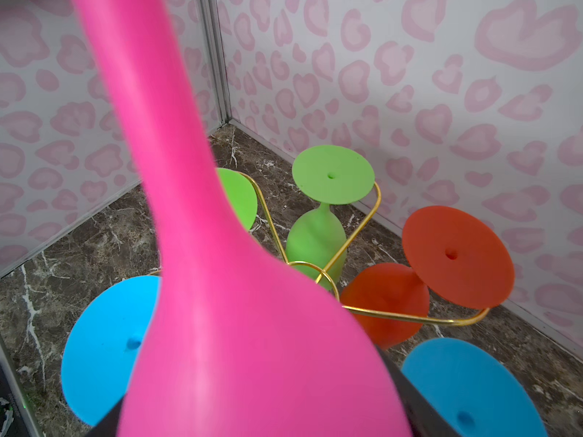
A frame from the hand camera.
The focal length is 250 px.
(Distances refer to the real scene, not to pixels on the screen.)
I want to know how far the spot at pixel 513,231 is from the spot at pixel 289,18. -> approx 56 cm
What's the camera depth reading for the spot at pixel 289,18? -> 49 cm from the camera.
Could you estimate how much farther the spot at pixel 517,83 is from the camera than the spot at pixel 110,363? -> by 23 cm
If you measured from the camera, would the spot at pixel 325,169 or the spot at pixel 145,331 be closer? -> Should be the spot at pixel 145,331.
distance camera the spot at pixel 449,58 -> Its depth is about 38 cm.
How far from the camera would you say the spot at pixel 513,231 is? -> Roughly 47 cm.
